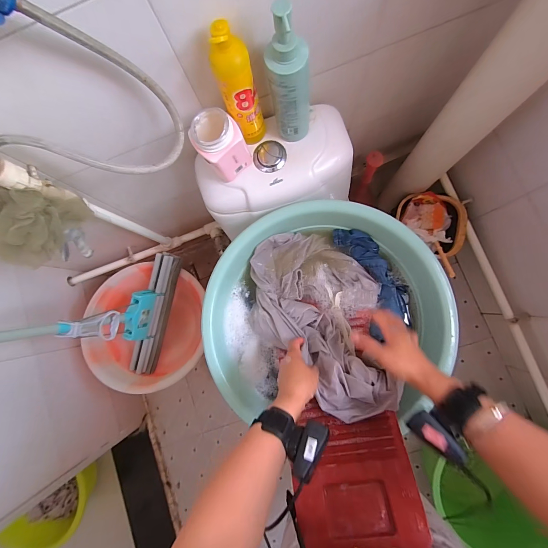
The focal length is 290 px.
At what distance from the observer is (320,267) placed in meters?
0.64

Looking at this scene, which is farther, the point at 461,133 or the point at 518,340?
the point at 518,340

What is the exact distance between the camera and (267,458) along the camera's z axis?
35.6 centimetres

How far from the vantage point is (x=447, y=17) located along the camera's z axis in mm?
521

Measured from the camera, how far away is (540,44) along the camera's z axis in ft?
1.41

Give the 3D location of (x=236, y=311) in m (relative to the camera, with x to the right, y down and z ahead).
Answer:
(-0.082, 0.082, 0.641)

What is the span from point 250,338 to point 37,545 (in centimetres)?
123.8

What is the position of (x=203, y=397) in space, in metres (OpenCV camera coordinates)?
(-0.287, 0.503, 1.181)

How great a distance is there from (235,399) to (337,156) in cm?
53.7

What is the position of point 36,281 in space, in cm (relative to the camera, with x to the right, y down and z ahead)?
(-72.3, 2.3, 87.5)

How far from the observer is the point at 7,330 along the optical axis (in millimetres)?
776

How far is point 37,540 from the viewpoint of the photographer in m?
1.05

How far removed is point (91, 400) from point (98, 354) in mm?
163

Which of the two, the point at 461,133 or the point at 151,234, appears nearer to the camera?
the point at 461,133

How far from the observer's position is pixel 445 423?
374 mm

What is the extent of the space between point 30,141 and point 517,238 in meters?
1.07

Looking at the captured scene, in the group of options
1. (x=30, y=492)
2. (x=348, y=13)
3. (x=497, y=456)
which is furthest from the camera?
(x=30, y=492)

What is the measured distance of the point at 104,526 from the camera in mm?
1328

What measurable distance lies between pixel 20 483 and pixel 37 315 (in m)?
0.43

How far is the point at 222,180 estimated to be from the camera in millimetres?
583

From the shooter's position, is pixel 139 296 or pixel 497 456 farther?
pixel 139 296

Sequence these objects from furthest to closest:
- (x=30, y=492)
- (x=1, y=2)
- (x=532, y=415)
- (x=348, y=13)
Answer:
(x=532, y=415) → (x=30, y=492) → (x=348, y=13) → (x=1, y=2)

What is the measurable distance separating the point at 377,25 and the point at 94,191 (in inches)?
25.91
